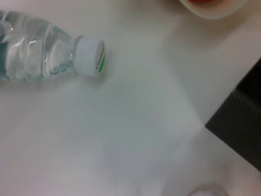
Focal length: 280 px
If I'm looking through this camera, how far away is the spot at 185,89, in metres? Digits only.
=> 0.251
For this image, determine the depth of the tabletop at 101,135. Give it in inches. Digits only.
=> 9.8
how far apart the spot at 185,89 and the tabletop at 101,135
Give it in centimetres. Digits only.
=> 8.6
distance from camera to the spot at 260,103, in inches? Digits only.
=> 5.3
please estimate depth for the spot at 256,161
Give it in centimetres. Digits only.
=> 21.0
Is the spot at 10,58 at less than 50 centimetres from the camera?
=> yes
